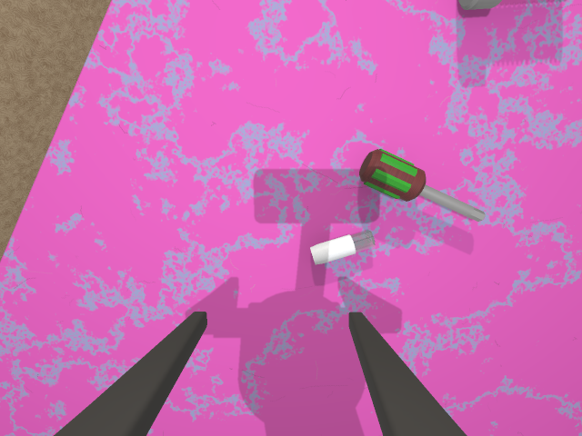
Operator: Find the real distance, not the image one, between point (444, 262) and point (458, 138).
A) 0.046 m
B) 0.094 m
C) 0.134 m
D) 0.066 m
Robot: B
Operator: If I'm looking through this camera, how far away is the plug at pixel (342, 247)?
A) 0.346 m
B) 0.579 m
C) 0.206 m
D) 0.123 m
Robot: C
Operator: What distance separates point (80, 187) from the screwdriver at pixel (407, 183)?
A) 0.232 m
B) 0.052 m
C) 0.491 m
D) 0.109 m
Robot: A
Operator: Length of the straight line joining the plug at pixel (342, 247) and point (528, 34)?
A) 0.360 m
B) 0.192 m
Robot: B
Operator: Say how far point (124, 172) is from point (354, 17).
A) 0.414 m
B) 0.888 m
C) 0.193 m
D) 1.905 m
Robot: C
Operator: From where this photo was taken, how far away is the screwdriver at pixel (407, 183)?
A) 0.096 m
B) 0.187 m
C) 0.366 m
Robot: B
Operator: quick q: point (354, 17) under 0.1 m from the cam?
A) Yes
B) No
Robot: B
